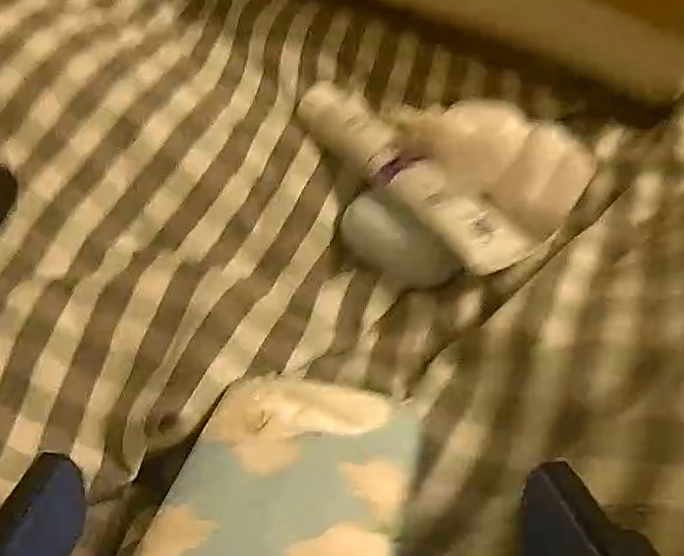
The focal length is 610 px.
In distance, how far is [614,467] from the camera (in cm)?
11.9

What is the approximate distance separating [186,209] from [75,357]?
0.07 meters

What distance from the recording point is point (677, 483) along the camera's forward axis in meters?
0.10

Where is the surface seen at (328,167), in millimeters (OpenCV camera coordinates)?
(-5, -44, 240)

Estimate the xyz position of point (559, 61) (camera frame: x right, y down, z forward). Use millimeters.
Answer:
(105, -104, 265)

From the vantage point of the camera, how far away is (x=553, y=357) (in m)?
0.17

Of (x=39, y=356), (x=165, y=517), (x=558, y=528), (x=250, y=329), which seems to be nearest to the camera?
(x=558, y=528)

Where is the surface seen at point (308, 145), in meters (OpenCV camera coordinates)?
(-0.013, -0.054, 0.243)

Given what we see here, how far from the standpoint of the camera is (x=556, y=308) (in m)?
0.18

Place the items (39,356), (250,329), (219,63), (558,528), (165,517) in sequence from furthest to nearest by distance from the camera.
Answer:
(219,63)
(250,329)
(39,356)
(165,517)
(558,528)

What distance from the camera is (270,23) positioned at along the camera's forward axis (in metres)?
0.29

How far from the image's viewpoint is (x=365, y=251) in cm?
22.1

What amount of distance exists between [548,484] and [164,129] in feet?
0.57

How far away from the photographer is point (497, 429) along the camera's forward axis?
162 mm

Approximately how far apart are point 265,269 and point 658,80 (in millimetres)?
196

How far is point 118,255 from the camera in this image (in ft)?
0.65

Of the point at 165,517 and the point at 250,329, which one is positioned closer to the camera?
the point at 165,517

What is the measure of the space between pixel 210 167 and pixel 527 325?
0.12 meters

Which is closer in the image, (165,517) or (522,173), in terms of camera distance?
(165,517)

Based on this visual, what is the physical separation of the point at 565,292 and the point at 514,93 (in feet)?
0.44

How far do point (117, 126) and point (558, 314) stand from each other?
0.529 feet

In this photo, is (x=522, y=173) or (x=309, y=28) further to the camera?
(x=309, y=28)

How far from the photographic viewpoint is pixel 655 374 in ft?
0.47
